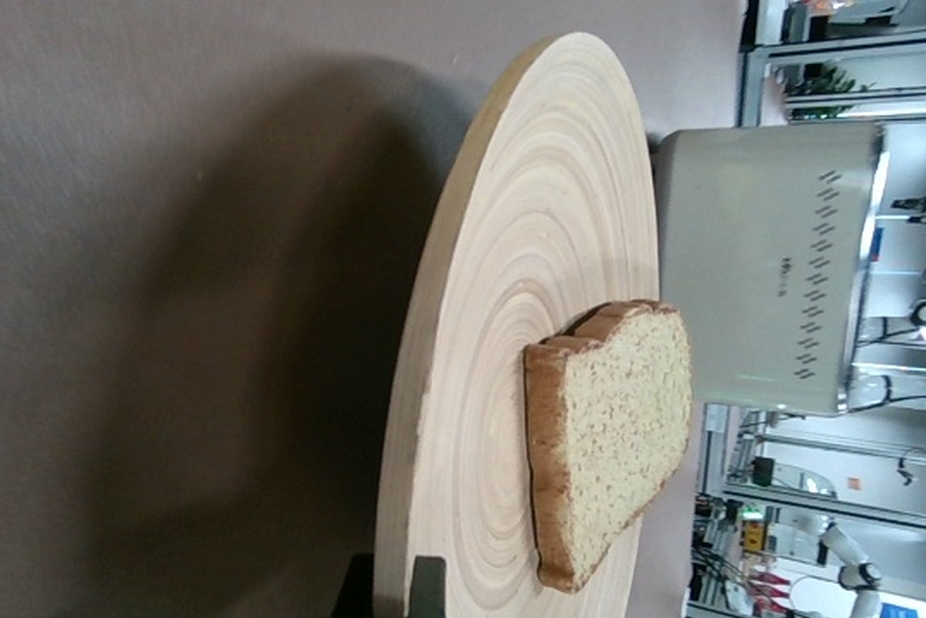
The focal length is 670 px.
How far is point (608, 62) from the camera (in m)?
0.248
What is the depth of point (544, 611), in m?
0.282
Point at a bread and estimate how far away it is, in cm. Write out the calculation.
Pixel: (606, 386)
Opposite edges: (604, 306), (613, 538)
Size in pixels = sqrt((613 - 604)^2 + (538 - 306)^2) = 232 px
True size: about 10.6 cm
Depth = focal length * true size / size in pixels = 670 * 10.6 / 232 = 30.6 cm
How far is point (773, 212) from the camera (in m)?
0.532
